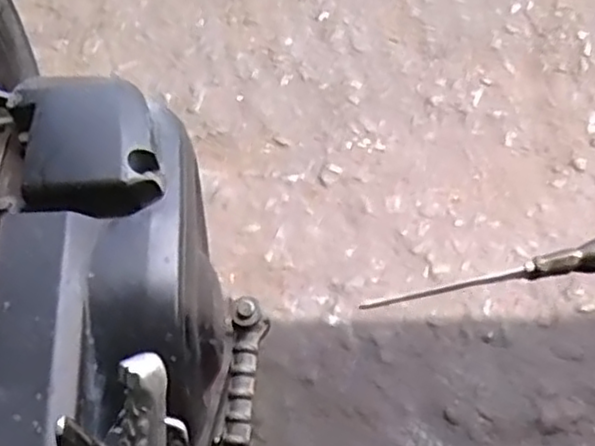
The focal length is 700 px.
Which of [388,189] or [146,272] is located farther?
[388,189]

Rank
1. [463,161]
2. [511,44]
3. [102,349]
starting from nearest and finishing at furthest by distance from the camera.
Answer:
[102,349] → [463,161] → [511,44]

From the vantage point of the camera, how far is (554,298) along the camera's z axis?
2.533ft

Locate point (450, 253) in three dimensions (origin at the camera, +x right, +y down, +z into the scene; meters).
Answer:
(0.177, 0.035, 0.810)

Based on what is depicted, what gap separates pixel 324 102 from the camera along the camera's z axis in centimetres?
92.8

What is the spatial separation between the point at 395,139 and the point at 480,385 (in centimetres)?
33.2

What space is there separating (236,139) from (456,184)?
28.4 cm

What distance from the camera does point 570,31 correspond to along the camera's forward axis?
0.961m

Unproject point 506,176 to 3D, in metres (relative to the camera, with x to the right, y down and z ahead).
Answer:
(0.257, -0.057, 0.861)

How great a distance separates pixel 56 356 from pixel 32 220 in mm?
78

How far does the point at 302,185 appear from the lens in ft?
2.836

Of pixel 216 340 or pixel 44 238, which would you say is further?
pixel 216 340

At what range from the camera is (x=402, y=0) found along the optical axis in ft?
3.306

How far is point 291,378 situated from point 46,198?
1.380ft

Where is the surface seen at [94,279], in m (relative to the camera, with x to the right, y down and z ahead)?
(-0.110, 0.031, 0.382)

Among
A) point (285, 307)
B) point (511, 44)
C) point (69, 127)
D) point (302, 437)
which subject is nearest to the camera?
point (69, 127)

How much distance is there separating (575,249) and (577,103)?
0.227 meters

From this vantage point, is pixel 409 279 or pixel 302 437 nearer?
pixel 302 437

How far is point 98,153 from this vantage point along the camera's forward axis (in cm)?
40.3

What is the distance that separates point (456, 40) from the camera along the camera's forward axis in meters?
0.966

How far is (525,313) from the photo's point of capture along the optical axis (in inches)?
30.28

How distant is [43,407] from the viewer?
341 millimetres

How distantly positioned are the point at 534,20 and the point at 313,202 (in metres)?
0.428
